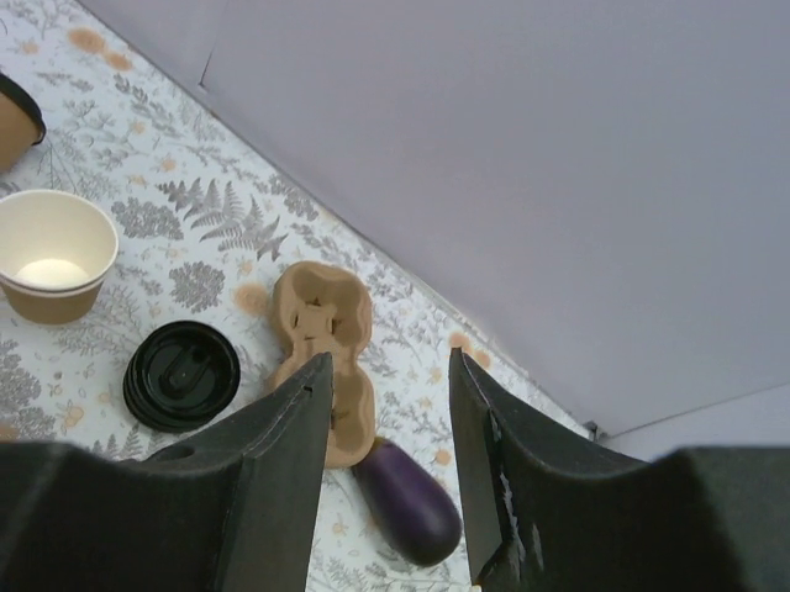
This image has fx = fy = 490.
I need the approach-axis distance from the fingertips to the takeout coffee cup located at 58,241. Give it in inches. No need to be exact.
Approx. 9 inches.
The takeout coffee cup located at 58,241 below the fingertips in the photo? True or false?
False.
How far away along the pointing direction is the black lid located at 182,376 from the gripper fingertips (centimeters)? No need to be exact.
Approx. 14 centimeters.
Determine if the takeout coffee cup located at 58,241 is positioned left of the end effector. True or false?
True.
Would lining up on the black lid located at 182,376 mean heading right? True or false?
False.
